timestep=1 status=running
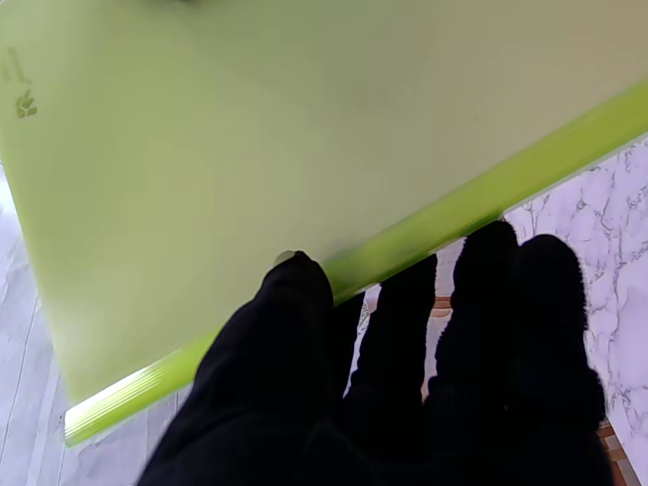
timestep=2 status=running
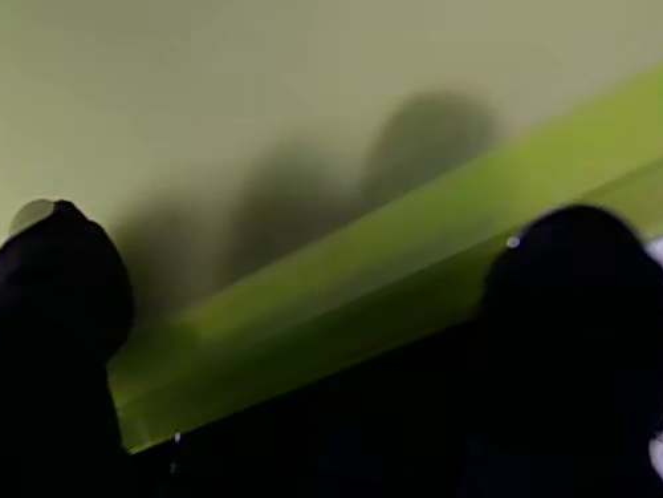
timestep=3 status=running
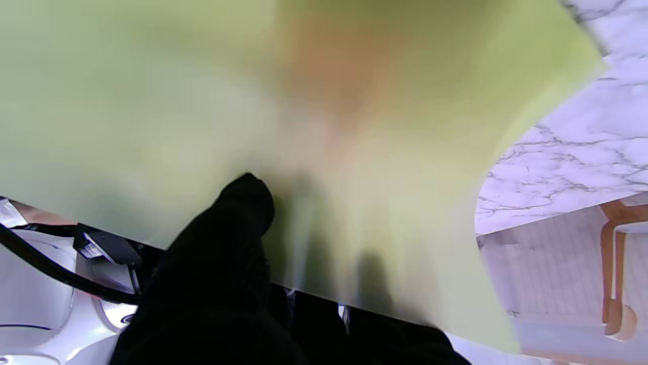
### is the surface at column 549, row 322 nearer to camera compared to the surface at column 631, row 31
no

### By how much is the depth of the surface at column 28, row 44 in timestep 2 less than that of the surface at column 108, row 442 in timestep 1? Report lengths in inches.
16.9

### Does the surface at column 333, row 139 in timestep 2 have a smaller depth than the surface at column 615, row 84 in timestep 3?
yes

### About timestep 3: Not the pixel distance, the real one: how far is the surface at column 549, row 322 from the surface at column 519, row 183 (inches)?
10.9

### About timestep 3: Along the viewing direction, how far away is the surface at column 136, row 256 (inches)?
7.0

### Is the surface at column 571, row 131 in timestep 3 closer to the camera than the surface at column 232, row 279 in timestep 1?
no

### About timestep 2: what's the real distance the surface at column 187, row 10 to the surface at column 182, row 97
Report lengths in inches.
0.6

